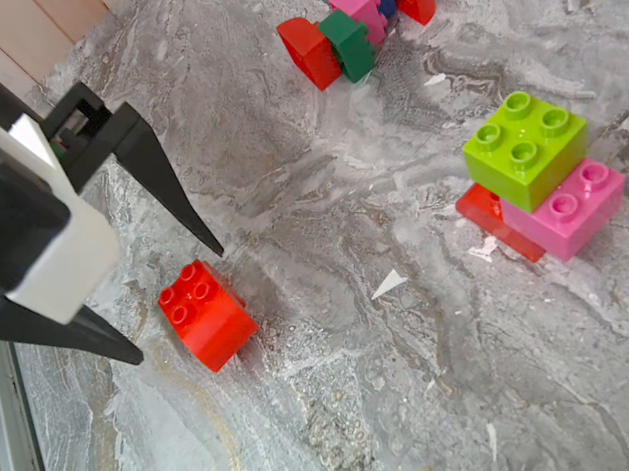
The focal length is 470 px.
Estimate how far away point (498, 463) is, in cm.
18.5
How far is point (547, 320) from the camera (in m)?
0.202
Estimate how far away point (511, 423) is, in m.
0.190
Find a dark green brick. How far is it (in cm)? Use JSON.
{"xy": [350, 42], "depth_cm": 30.2}
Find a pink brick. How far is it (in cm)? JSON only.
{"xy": [573, 216], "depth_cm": 17.5}
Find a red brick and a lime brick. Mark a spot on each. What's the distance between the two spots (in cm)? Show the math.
Red brick: at (486, 216), depth ≈ 22.0 cm
Lime brick: at (524, 150), depth ≈ 17.3 cm
Offset across the image ≈ 1.9 cm
Depth offset = 22.0 - 17.3 = 4.7 cm
Distance = √(offset across the image² + depth offset²) = √(1.9² + 4.7²) = 5.1 cm
